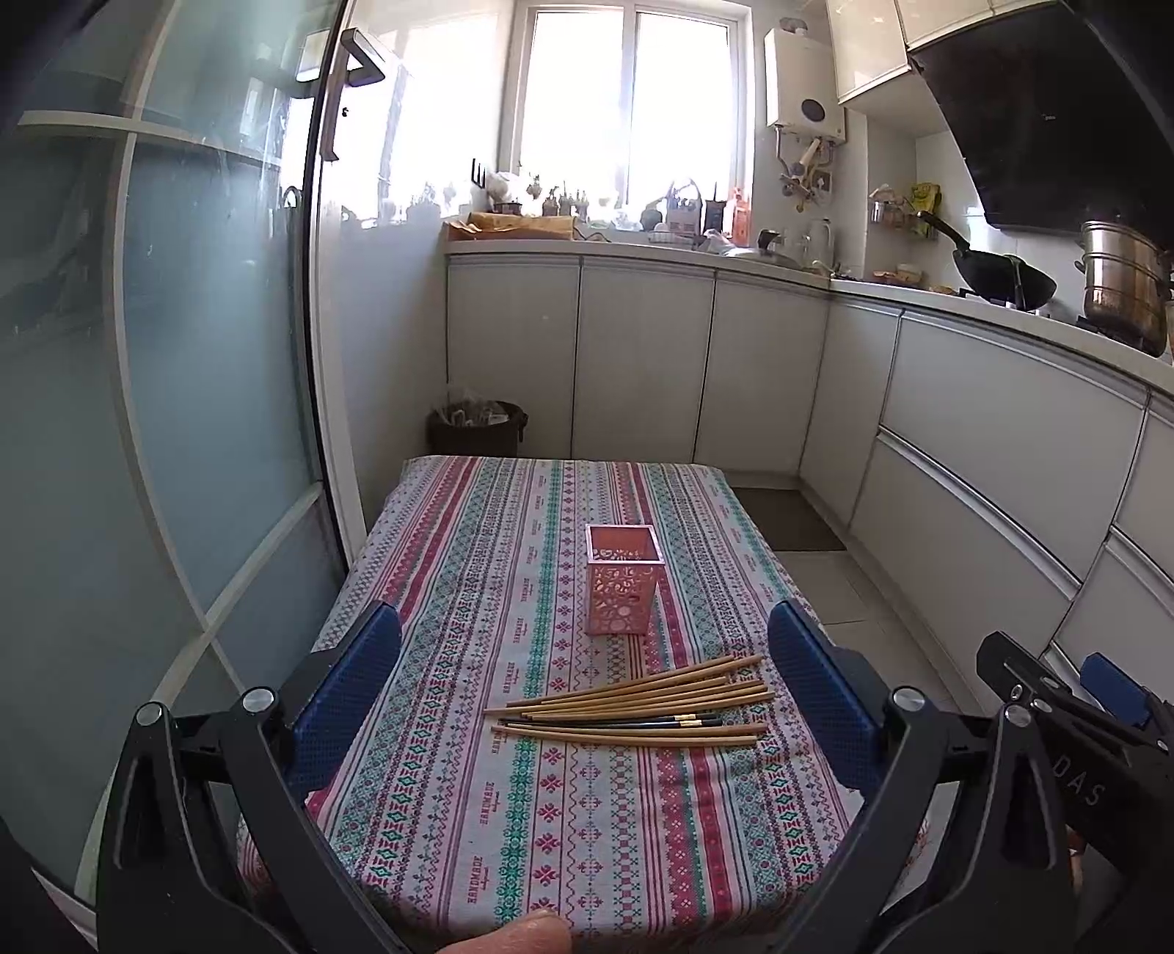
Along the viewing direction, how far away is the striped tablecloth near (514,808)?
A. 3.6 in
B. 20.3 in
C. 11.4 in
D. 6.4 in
C
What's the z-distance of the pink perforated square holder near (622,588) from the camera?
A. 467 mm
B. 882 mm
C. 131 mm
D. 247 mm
A
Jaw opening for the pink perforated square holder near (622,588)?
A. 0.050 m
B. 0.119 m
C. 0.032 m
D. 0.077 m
D
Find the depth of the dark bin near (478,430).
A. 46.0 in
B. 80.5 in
A
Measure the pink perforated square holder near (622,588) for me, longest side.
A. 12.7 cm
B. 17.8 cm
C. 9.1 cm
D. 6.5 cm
A
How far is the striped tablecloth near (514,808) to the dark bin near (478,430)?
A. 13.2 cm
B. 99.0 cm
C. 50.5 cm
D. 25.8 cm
B
